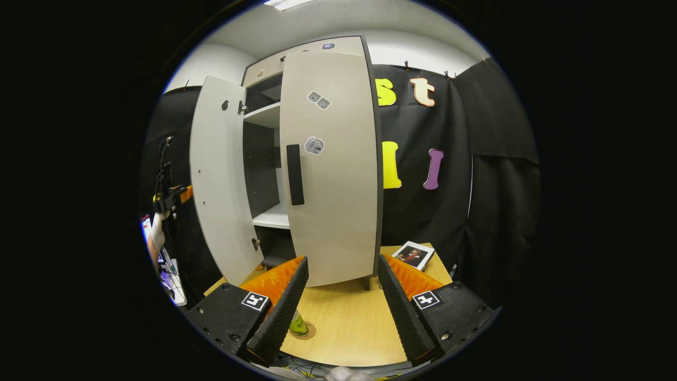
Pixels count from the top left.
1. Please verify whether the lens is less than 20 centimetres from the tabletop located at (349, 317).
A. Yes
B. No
B
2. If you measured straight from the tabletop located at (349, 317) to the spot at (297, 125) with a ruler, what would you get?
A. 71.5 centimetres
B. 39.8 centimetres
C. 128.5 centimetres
A
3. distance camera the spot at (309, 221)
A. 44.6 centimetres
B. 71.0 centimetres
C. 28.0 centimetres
A
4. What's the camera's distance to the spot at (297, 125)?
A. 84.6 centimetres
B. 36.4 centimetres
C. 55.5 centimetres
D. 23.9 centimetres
B
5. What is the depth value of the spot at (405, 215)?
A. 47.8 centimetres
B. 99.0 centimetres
B
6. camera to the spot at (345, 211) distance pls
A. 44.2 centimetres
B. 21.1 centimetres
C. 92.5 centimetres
A
